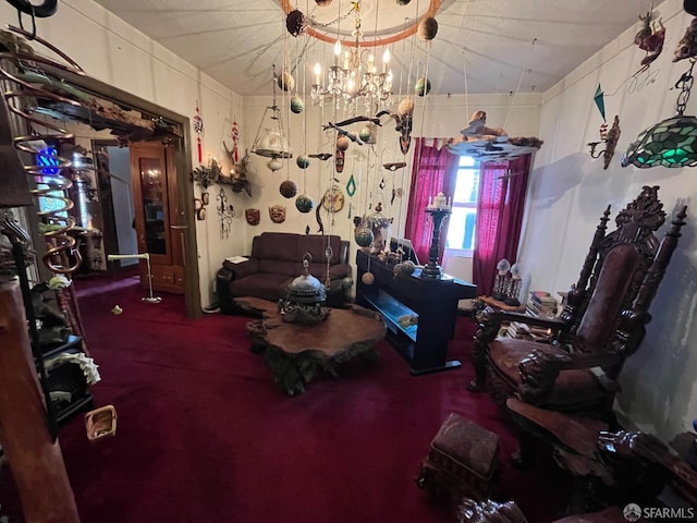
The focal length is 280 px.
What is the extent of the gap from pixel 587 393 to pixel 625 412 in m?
0.63

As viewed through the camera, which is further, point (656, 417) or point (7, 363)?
point (656, 417)

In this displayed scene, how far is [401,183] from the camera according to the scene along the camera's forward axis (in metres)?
3.80

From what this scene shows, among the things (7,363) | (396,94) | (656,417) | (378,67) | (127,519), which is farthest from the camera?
(396,94)

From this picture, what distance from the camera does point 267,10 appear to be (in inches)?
81.4

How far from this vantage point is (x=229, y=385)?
2236 mm

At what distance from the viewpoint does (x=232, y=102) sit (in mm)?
3801

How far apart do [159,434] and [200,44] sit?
3202 millimetres

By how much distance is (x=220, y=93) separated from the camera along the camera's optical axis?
3.56 meters

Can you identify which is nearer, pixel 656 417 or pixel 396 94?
pixel 656 417

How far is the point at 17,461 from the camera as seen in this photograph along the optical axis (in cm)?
75

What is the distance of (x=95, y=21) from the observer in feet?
6.96

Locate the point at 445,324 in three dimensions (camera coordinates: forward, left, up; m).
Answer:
(2.43, -0.84, -0.54)

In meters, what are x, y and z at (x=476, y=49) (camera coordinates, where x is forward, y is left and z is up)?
(2.48, -1.13, 1.86)

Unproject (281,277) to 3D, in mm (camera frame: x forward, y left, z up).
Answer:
(3750, 892, -210)

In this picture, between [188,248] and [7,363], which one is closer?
[7,363]

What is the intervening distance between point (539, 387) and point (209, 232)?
3.63 metres

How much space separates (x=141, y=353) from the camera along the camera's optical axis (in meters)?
2.62

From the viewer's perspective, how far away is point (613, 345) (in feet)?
5.29

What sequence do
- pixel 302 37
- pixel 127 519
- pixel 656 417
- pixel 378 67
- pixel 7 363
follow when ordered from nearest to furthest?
pixel 7 363 → pixel 127 519 → pixel 656 417 → pixel 302 37 → pixel 378 67

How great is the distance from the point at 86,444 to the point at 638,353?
349 cm

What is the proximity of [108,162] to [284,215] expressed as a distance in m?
3.34

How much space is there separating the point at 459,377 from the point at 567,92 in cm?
300
